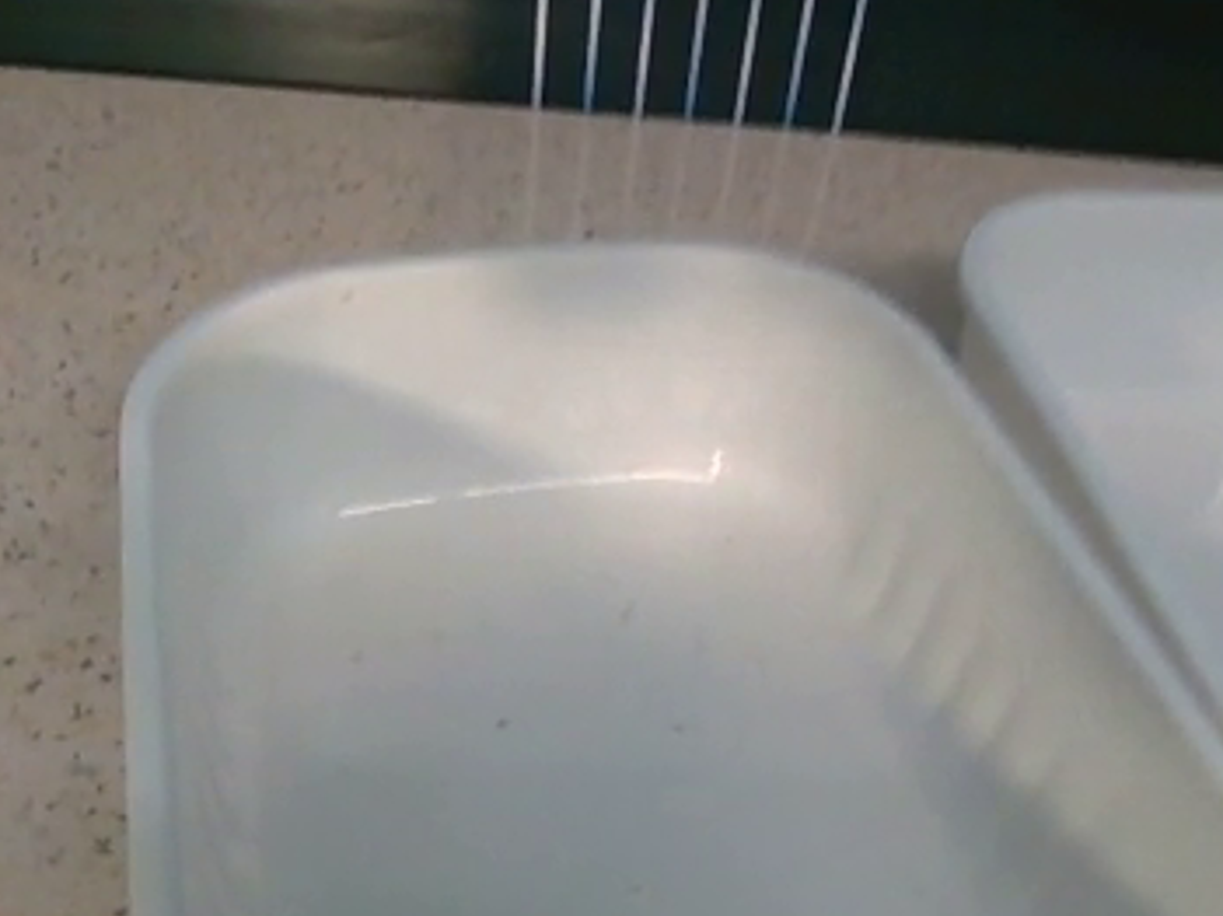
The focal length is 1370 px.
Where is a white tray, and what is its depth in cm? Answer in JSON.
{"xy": [704, 882], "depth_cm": 25.7}
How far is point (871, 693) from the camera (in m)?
0.295
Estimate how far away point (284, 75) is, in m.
0.479
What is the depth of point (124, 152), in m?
0.433
